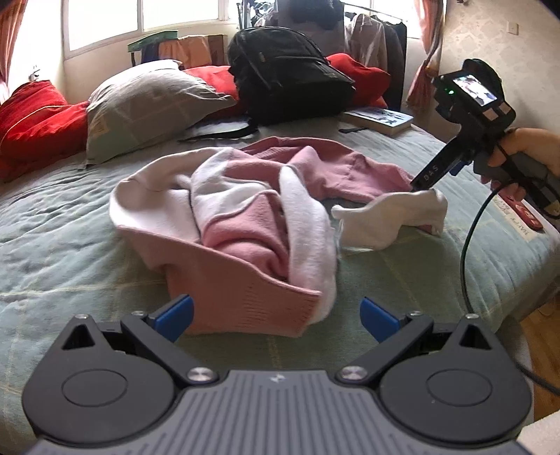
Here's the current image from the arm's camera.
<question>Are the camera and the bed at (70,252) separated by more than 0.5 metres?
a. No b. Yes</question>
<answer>a</answer>
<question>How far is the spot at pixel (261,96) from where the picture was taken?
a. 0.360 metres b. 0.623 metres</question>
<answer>b</answer>
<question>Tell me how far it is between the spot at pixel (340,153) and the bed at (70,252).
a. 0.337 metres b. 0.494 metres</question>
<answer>b</answer>
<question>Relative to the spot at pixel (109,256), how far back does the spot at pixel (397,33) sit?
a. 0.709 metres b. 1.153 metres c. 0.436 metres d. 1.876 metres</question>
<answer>b</answer>
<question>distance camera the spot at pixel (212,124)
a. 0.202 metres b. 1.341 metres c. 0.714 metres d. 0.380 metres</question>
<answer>c</answer>
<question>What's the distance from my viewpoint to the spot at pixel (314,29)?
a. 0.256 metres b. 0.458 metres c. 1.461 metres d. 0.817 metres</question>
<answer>c</answer>
